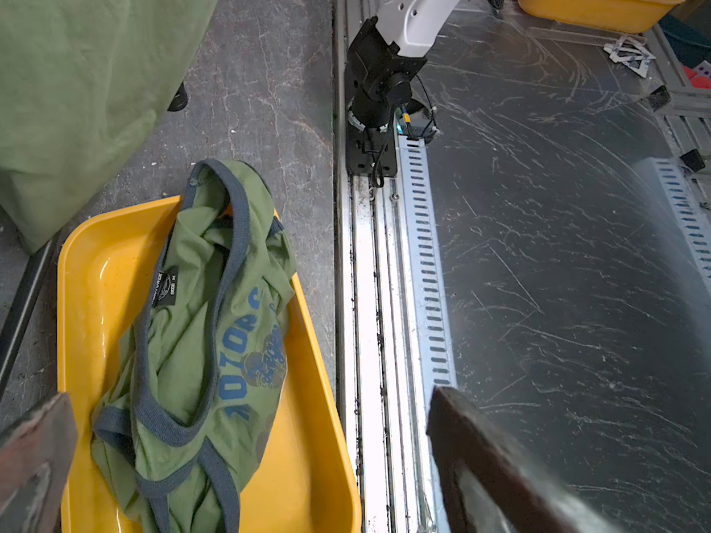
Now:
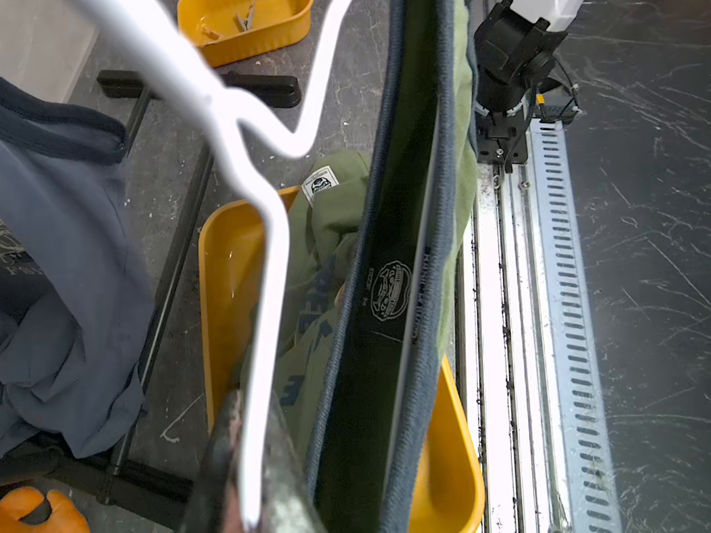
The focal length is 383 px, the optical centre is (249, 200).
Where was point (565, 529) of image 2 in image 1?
[430, 529]
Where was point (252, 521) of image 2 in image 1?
moved
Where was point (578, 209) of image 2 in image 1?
[437, 220]
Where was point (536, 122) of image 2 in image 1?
[403, 138]
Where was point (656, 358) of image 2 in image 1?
[497, 352]
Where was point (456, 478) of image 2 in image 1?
[335, 495]
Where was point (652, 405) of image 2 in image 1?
[495, 396]
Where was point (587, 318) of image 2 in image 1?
[446, 321]
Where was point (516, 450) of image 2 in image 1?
[389, 457]
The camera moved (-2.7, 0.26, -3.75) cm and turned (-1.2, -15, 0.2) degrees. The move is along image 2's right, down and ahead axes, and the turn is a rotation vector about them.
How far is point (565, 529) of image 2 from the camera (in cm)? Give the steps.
Same point in image 1: (430, 529)
Lens distortion: small, but non-square pixels can throw off triangulation
Estimated depth ≈ 35.8 cm
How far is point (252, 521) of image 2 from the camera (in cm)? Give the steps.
Same point in image 1: it moved, so can't triangulate
Estimated depth ≈ 6.0 cm
